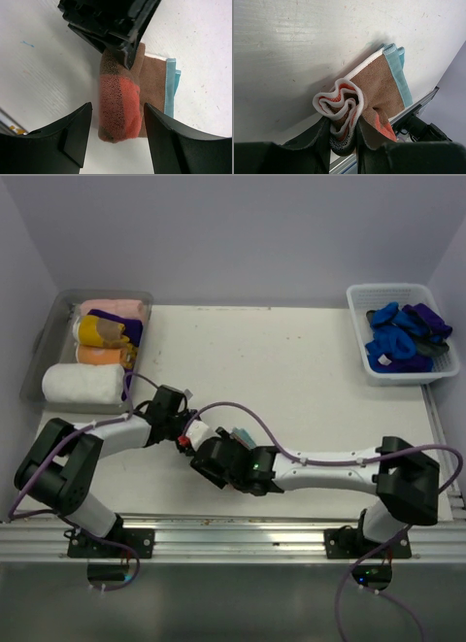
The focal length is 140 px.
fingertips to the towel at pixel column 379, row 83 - 5.4 centimetres.
